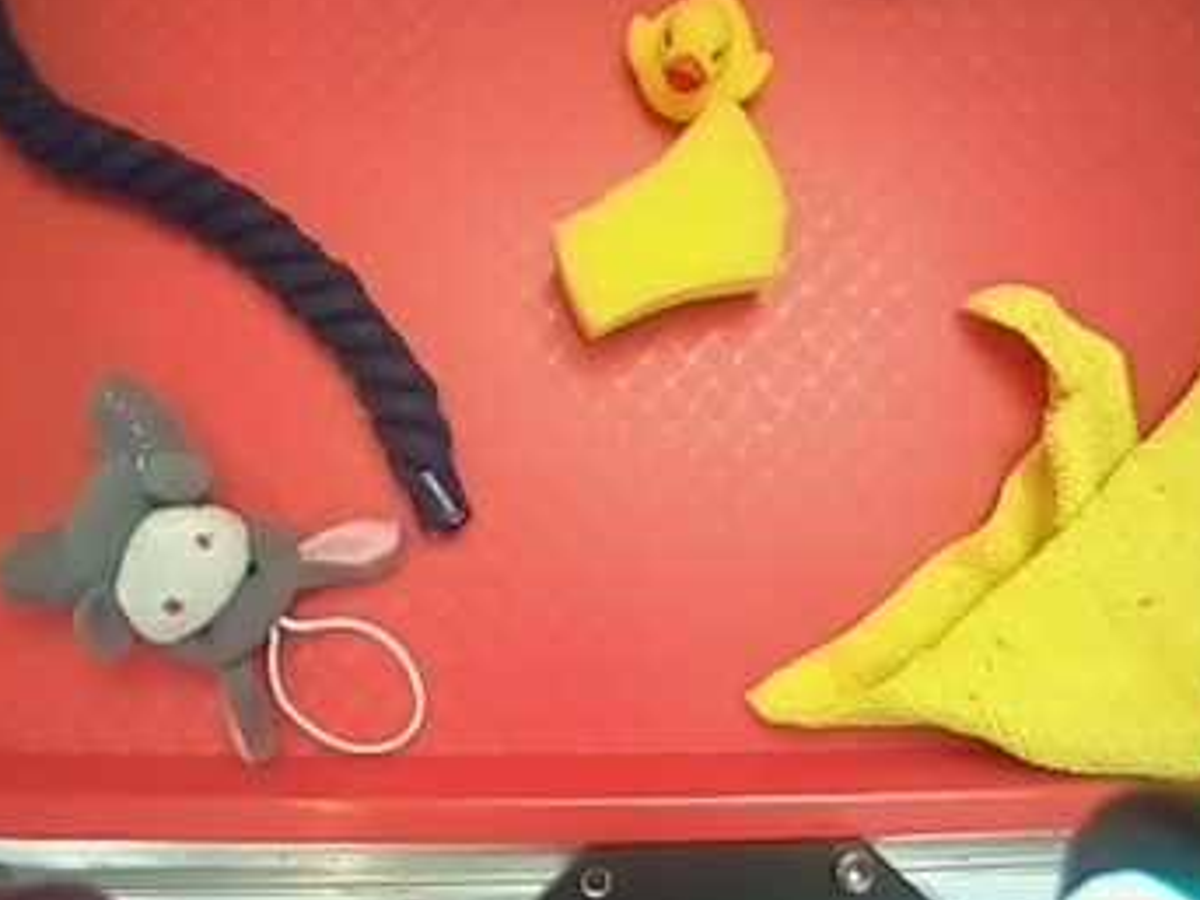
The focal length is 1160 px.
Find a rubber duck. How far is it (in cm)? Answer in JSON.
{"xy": [697, 54], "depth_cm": 28.3}
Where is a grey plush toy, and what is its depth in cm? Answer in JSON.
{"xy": [169, 562], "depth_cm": 25.3}
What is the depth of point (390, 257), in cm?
28.9
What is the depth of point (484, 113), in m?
0.29
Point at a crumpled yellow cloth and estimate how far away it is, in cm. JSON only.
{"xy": [1096, 569], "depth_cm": 27.0}
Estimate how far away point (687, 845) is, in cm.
26.2
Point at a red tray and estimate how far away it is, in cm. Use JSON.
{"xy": [617, 758], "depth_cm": 28.1}
